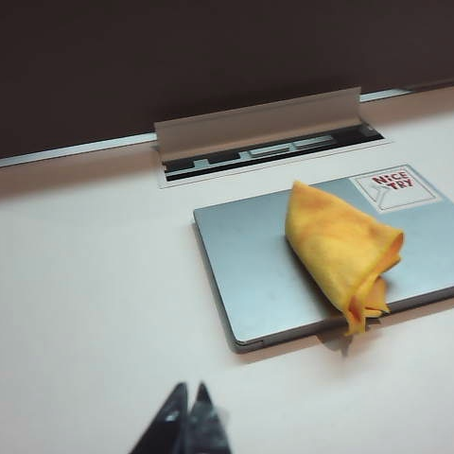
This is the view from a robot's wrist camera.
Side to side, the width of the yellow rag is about 90 millimeters.
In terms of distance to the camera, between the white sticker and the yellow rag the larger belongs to the white sticker.
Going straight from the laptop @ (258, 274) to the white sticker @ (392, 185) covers 246 millimeters.
